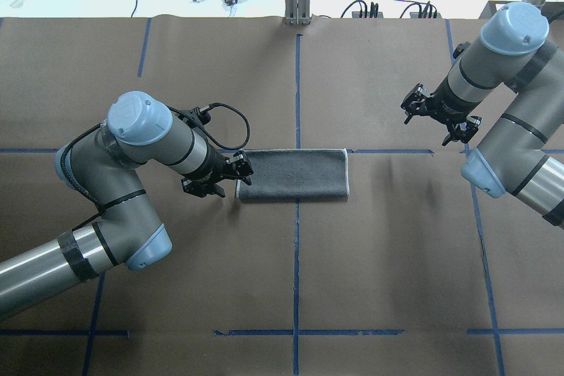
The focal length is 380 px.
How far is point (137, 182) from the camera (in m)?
0.600
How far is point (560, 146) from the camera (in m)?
0.905
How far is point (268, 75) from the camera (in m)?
0.977
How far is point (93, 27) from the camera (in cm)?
102.6
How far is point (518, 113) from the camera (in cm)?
55.2
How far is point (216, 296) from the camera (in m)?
0.783
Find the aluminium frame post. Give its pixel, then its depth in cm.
(297, 12), 99.0 cm
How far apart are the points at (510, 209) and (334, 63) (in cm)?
54.7
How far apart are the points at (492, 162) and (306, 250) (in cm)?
40.7
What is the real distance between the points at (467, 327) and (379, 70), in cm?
63.6
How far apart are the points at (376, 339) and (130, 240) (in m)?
0.488
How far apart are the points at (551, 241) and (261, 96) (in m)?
0.737
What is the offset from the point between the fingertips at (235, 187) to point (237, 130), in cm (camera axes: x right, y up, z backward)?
-1.2, 13.9, -8.5
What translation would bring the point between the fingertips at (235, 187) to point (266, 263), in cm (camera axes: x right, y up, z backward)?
7.0, -16.2, 2.9
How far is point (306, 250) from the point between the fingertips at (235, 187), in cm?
20.7
